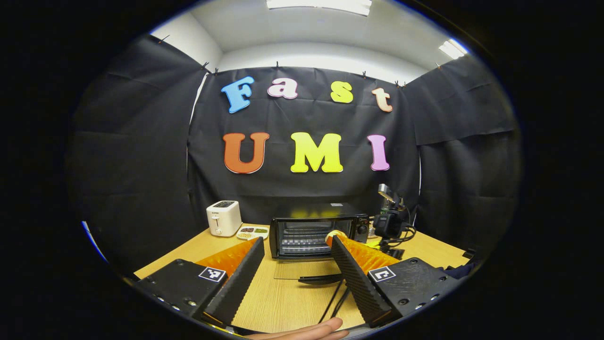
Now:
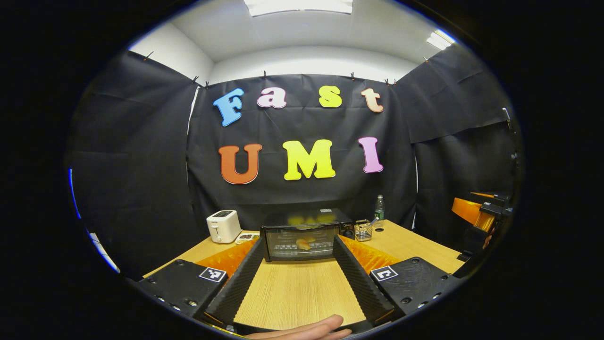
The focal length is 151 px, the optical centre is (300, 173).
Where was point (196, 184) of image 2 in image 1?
[195, 172]
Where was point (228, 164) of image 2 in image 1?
[232, 151]
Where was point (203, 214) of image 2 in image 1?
[200, 204]
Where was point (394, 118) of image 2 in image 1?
[402, 119]
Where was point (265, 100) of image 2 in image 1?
[276, 90]
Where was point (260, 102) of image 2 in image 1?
[270, 91]
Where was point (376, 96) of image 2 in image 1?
[386, 96]
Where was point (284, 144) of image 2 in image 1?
[292, 135]
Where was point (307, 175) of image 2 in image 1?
[315, 169]
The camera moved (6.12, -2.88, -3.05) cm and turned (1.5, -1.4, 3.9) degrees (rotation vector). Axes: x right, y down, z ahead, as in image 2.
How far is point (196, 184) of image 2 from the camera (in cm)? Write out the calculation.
Same point in image 1: (195, 172)
Lens distortion: too large to triangulate
Depth by eye ≈ 86.0 cm
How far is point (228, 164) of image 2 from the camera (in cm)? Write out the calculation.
Same point in image 1: (232, 151)
Lens distortion: too large to triangulate
Depth by eye ≈ 90.4 cm
